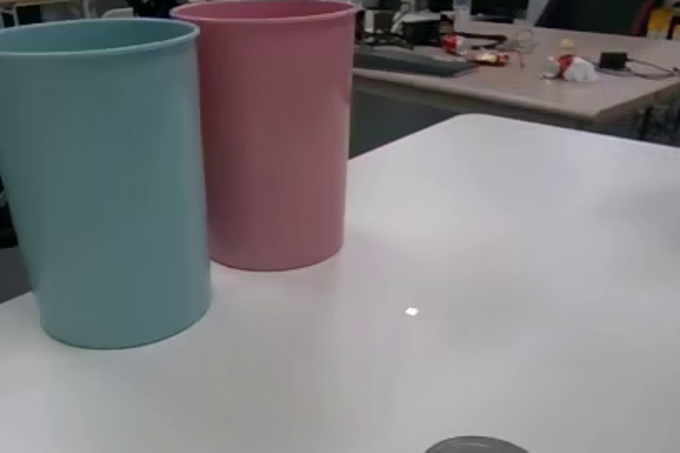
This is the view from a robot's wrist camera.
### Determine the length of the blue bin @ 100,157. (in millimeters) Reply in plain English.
Based on the photo, the length of the blue bin @ 100,157 is estimated at 266 mm.

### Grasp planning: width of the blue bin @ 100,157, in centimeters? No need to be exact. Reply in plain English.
The width across the blue bin @ 100,157 works out to 14 cm.

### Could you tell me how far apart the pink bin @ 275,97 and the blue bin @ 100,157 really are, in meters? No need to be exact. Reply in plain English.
As the crow flies, the pink bin @ 275,97 to the blue bin @ 100,157 is 0.17 m.

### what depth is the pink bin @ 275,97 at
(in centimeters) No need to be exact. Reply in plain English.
From the viewpoint of this photo, the pink bin @ 275,97 is 54 cm away.

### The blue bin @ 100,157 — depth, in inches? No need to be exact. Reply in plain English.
The distance from the camera to the blue bin @ 100,157 is 17 in.

